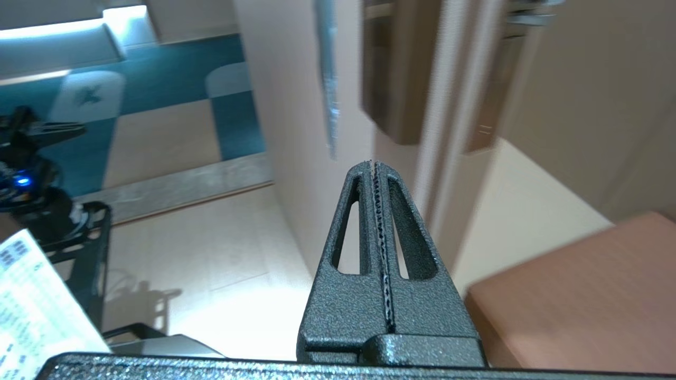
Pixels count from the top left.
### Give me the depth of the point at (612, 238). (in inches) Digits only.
23.3

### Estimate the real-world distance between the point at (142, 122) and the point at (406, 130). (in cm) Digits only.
209.5

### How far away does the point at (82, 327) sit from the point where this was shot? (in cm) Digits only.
48.0

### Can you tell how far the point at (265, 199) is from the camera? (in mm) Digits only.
1432

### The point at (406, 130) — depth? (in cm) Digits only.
26.4

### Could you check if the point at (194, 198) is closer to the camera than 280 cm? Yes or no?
yes

